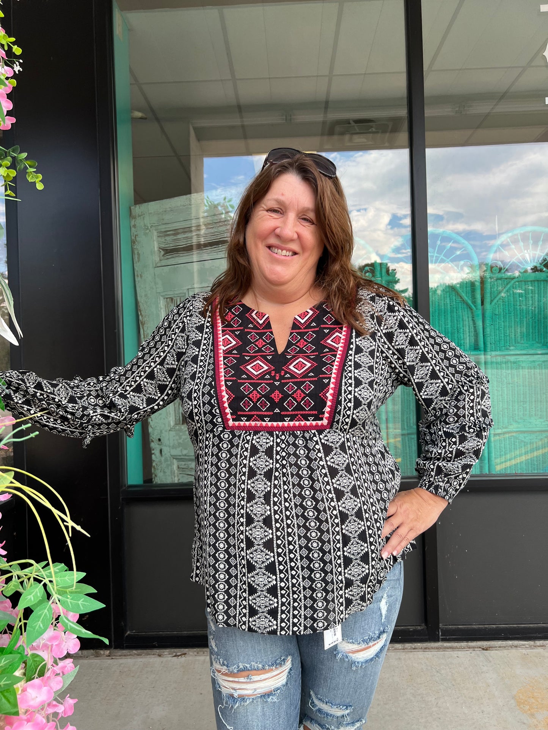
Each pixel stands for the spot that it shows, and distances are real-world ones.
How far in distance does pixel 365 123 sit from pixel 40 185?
2.35 metres

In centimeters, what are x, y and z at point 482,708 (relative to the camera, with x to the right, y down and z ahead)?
(84, 138, 240)

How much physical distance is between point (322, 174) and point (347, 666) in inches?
45.7

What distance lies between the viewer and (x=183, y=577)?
294 cm

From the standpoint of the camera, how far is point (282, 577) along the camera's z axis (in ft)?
4.28

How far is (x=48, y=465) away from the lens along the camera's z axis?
9.21 feet

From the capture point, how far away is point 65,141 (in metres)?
2.84

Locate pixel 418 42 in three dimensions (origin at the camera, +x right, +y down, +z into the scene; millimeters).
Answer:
(714, -1598, 2957)

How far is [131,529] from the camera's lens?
9.68ft

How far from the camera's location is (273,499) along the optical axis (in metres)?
1.32

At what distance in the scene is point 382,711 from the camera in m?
2.42

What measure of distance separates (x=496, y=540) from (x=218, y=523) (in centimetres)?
207

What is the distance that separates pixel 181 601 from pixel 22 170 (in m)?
2.20

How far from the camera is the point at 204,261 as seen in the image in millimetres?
3121

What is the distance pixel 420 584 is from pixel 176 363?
6.72ft

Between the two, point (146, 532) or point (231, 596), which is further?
point (146, 532)

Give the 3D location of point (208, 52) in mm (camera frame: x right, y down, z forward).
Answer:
(-344, -1648, 3143)

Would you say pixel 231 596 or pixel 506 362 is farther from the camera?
pixel 506 362

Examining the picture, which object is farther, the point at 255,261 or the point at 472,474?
the point at 472,474

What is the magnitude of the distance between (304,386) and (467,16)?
8.74 feet

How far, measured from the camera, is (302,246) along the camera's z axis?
1.44 m
